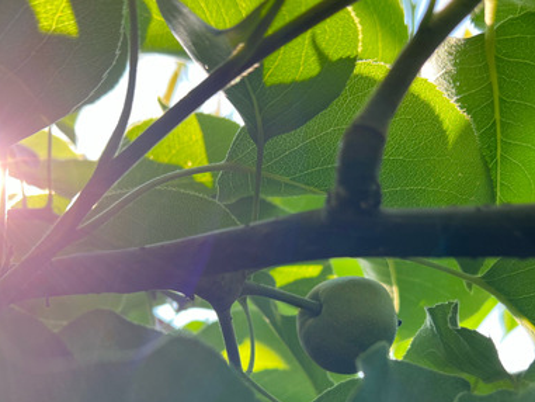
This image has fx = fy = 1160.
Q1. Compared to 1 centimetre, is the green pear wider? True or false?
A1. True

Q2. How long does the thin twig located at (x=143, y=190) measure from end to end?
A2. Approx. 5 centimetres

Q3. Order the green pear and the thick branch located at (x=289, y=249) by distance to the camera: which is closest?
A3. The thick branch

